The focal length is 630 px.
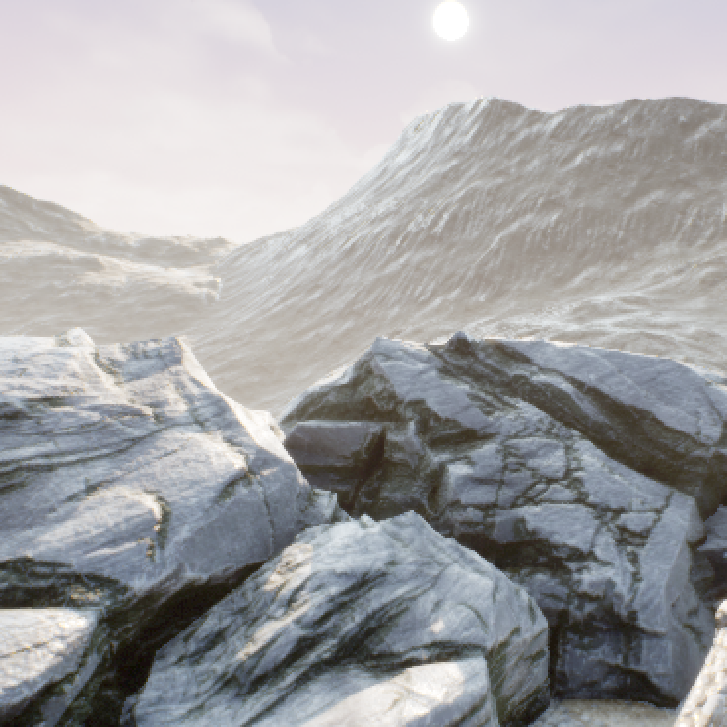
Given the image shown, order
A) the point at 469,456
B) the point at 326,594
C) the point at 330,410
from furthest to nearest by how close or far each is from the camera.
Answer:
the point at 330,410 → the point at 469,456 → the point at 326,594

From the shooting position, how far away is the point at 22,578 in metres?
11.9

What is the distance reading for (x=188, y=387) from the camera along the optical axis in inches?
698

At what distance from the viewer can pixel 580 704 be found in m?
12.7

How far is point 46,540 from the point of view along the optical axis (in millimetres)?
12530

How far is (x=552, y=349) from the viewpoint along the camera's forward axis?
65.5 ft

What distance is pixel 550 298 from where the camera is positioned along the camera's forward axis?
75960 millimetres

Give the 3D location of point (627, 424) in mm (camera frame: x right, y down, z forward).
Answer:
(7949, 1860, 17893)

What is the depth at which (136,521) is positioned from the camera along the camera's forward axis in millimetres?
12922

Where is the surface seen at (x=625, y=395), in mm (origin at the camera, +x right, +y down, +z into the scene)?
(8039, 990, 18225)

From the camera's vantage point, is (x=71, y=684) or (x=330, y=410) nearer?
(x=71, y=684)

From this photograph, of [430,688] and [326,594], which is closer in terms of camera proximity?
[430,688]

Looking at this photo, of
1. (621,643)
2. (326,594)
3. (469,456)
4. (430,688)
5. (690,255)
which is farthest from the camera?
(690,255)

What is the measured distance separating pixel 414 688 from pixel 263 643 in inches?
113

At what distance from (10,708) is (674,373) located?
1809 cm

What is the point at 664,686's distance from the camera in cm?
1236

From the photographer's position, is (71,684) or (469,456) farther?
(469,456)

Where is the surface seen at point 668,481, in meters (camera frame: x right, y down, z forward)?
(8.61, 3.36, 16.62)

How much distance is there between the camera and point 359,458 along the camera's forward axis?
62.4 ft

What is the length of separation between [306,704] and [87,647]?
3.39 metres

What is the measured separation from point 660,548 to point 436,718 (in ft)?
23.8

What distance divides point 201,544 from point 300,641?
2740 millimetres

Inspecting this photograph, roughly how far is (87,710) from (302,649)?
3241mm
